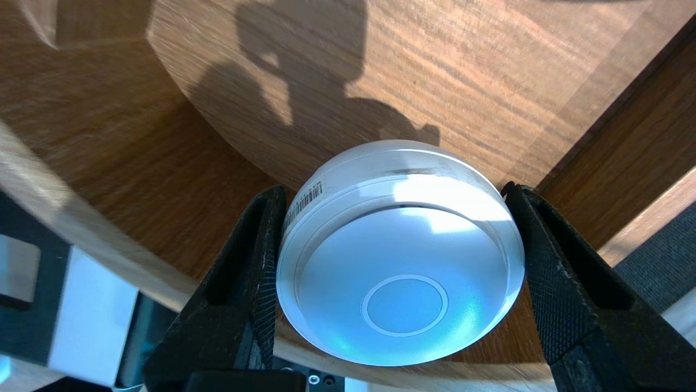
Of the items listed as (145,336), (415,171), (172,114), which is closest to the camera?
(415,171)

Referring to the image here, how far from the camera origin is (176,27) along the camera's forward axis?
19.3 cm

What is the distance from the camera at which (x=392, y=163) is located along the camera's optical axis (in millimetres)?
90

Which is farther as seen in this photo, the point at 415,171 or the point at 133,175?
the point at 133,175

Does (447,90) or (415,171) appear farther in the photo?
(447,90)

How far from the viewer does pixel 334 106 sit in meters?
0.20

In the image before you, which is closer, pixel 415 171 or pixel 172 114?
pixel 415 171

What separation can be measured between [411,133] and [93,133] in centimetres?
15.7

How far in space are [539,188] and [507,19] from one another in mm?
100

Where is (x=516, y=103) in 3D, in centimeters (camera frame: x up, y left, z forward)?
(5.2, -9.3, 19.4)

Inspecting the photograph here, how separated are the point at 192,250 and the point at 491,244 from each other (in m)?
0.12

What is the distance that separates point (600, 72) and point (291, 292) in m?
0.19

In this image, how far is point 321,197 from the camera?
0.09 metres

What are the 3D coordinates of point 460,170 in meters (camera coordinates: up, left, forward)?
(0.007, -0.029, 0.092)

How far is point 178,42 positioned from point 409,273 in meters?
0.19

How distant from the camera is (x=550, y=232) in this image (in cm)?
8.8

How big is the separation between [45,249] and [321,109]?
0.713ft

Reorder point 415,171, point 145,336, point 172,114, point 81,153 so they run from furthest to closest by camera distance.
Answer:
1. point 145,336
2. point 172,114
3. point 81,153
4. point 415,171

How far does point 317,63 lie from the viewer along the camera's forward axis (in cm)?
19.5

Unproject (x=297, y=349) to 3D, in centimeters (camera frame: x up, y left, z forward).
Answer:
(-6.4, 2.1, 14.8)

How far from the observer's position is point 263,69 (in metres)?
0.20

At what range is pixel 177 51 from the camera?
199mm

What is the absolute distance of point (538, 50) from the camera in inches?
7.10
